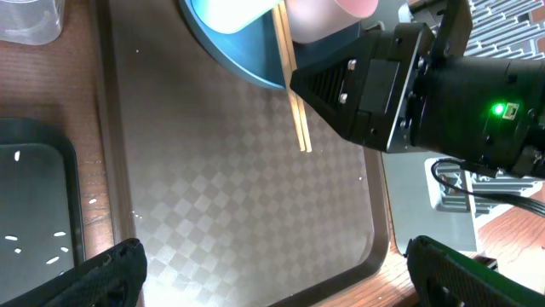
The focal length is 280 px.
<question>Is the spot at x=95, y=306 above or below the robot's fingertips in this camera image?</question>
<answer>In the camera image, the spot at x=95, y=306 is below the robot's fingertips.</answer>
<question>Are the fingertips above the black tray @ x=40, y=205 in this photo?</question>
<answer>No.</answer>
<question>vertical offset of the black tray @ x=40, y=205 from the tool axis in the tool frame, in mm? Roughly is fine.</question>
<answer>Move 41 mm down.</answer>
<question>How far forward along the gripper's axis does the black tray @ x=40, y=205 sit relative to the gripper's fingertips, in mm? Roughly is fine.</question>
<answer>80 mm forward.</answer>
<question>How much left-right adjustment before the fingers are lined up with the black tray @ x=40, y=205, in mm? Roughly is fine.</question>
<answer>Roughly 159 mm to the left.</answer>
